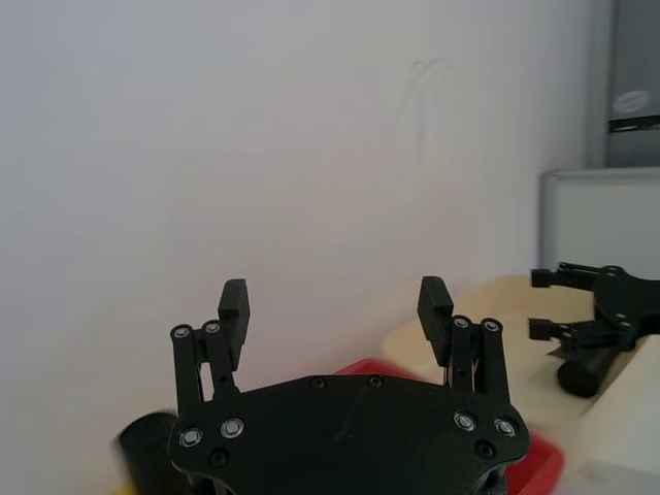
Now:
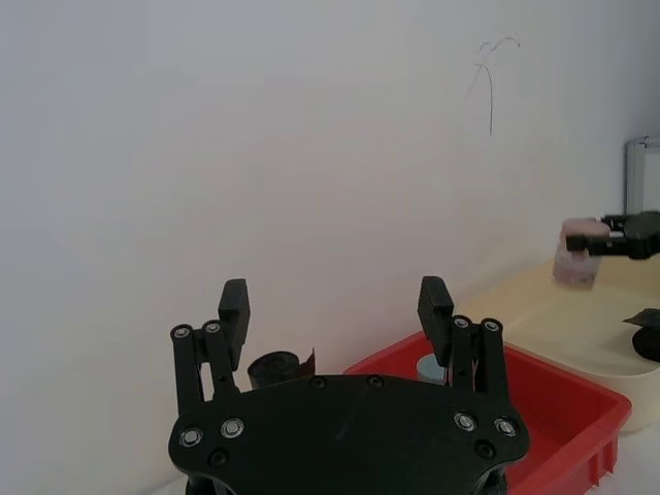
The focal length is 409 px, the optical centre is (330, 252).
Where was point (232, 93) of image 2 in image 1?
[124, 84]
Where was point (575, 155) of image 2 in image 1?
[499, 183]
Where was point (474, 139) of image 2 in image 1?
[404, 161]
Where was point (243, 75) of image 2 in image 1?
[139, 64]
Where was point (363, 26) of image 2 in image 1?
[288, 27]
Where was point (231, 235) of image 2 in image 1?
[116, 257]
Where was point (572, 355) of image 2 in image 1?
hidden
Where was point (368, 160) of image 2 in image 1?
[290, 175]
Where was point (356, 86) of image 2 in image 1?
[278, 92]
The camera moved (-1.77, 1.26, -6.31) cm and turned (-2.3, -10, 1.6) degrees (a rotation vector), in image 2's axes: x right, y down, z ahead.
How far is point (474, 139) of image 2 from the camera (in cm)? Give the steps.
Match in image 1: (404, 161)
Lens distortion: small
Without the rotation = (404, 161) rotated by (2.3, 10, -1.6) degrees = (479, 135)
Parallax in x = 479 - 474 = 5 px, too small to triangulate
Estimated depth: about 65.2 cm
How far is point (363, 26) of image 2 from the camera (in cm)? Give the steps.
Match in image 1: (288, 27)
Lens distortion: small
Without the rotation = (288, 27) rotated by (2.3, 10, -1.6) degrees = (353, 6)
Parallax in y = 6 - 26 = -20 px
Pixels from centre = 6 - 252 = -246 px
Depth = (focal length * move down - pixels from centre * move ahead) / parallax = (409 * 1.26 - (-246) * (-6.31)) / (-20) = (515.34 - 1552.26) / (-20) = -1036.92 / (-20) = 51.8 cm
